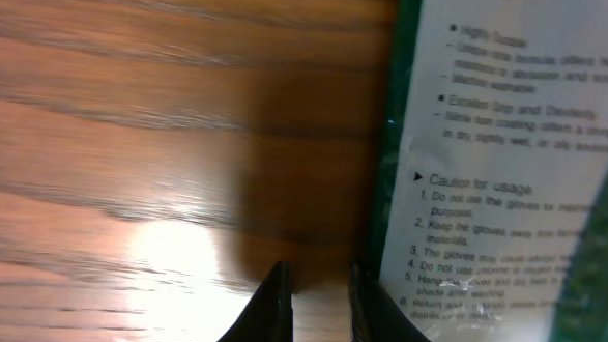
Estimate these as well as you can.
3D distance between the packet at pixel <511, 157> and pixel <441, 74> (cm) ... 2.6
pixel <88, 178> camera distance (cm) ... 9.1
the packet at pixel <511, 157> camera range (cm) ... 7.8
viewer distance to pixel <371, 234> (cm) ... 8.8
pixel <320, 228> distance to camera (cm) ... 9.6
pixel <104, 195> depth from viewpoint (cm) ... 9.2
